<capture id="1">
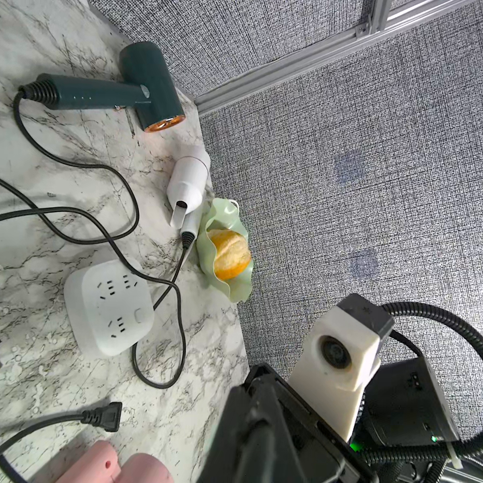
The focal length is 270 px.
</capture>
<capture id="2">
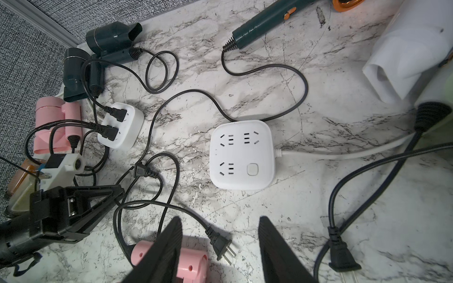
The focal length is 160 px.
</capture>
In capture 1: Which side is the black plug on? left
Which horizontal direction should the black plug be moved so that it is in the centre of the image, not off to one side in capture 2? right
